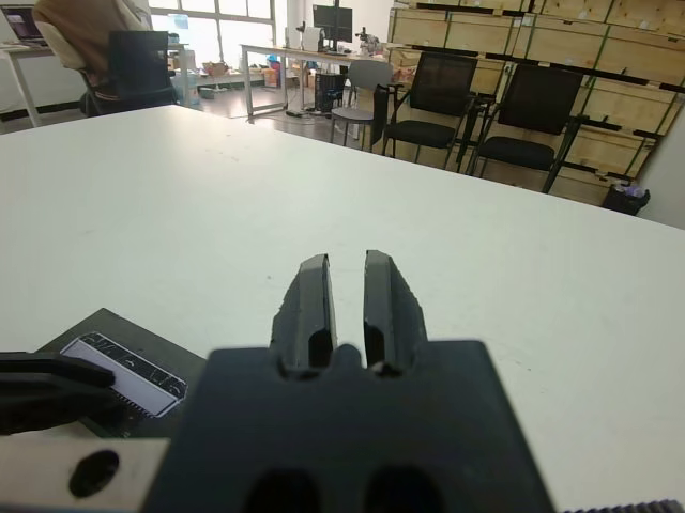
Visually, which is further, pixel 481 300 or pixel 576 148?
pixel 576 148

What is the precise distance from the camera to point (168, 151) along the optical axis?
57.1 cm

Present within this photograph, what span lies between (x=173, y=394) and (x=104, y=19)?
2.439m

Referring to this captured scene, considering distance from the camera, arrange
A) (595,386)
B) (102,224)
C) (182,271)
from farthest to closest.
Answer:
(102,224) > (182,271) > (595,386)

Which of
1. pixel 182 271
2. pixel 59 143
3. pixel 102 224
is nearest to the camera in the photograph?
pixel 182 271

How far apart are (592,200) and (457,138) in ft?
3.736

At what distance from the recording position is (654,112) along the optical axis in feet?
6.758

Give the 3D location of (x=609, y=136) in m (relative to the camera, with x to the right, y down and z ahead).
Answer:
(1.821, -0.983, 2.231)

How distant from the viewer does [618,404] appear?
21.8cm

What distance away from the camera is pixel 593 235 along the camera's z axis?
435 millimetres

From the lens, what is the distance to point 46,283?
25.8cm

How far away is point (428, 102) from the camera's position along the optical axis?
249.6 cm

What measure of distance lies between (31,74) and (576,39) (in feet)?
14.658

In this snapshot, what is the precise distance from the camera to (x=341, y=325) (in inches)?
10.04

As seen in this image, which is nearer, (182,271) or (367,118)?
(182,271)

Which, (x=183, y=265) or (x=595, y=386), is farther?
(x=183, y=265)

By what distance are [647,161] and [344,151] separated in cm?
264.7

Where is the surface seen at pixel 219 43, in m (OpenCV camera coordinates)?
(-1.759, -3.034, 4.132)

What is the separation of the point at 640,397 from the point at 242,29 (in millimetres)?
5505

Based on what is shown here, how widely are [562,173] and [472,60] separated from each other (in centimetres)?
110.0

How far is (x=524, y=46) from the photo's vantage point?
2.292 m

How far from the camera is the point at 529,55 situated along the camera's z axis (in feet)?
7.512

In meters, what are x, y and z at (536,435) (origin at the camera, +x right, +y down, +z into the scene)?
(0.112, 0.099, 0.194)
